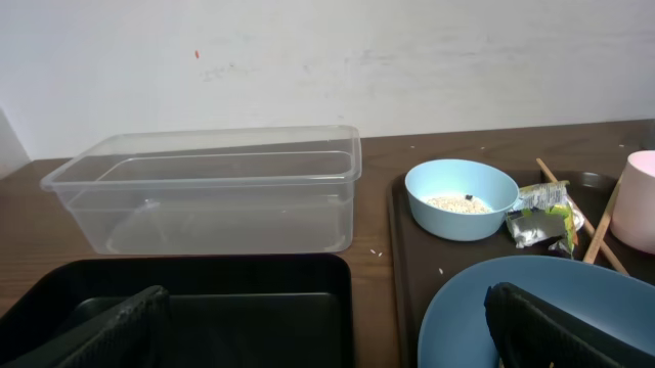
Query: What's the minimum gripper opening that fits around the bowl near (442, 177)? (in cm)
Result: 11.1 cm
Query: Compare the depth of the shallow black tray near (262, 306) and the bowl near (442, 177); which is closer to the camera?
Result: The shallow black tray
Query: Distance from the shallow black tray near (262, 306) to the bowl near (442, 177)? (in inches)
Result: 10.4 in
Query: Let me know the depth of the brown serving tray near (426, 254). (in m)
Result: 0.346 m
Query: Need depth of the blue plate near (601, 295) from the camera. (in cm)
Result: 24.8 cm
